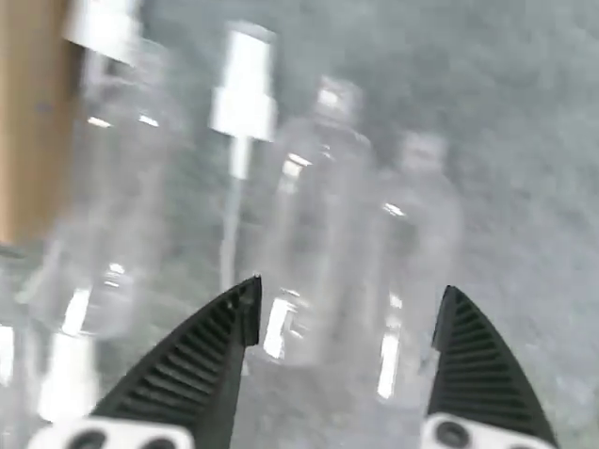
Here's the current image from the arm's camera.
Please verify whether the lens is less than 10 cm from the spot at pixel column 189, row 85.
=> Nope
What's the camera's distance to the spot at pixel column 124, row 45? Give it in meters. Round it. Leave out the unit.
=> 0.17
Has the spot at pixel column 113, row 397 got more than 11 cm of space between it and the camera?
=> Nope
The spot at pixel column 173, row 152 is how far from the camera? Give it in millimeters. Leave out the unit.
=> 183
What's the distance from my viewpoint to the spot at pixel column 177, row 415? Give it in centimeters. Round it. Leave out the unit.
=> 8
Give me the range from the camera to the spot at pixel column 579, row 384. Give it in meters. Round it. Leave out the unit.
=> 0.23
